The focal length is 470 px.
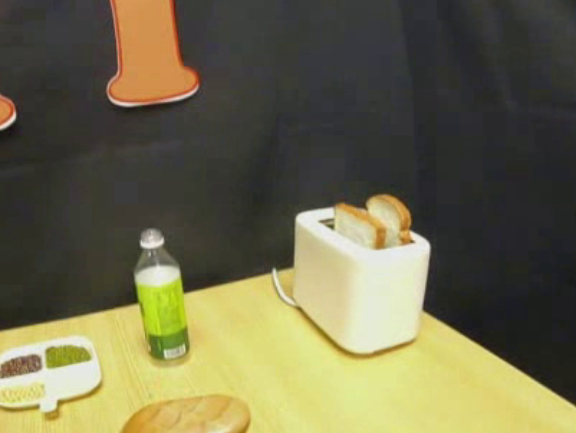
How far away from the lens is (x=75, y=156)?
689 mm

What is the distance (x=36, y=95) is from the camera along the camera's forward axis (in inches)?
24.81

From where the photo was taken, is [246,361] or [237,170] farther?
[237,170]

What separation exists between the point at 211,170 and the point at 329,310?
361 mm

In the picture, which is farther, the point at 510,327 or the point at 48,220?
the point at 510,327

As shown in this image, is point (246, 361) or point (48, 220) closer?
point (246, 361)

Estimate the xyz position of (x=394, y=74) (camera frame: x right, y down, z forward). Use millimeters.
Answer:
(258, -356, 977)

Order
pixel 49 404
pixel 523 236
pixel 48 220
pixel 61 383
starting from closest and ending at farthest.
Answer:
1. pixel 49 404
2. pixel 61 383
3. pixel 48 220
4. pixel 523 236

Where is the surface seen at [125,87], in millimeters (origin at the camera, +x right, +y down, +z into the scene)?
(-256, -249, 702)

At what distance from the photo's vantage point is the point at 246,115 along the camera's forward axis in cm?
82.5

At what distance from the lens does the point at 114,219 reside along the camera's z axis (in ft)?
2.46

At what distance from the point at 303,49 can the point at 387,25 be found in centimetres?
24.7

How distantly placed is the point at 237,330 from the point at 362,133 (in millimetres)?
542

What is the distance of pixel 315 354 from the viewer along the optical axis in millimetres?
616

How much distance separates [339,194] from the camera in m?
0.98

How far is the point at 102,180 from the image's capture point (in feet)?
2.37

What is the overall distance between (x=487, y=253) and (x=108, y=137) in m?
0.79

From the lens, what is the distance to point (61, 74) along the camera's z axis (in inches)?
25.26

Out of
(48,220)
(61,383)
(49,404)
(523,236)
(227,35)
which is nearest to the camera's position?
(49,404)

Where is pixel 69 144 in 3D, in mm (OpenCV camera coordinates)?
(-348, -140, 679)

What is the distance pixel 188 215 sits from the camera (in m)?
0.82

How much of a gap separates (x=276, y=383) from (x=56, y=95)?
59.3 centimetres

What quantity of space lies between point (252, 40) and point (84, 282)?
59.2 centimetres
